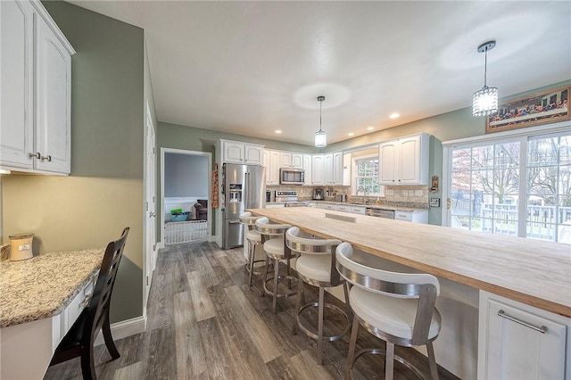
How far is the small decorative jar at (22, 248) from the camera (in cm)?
128.4
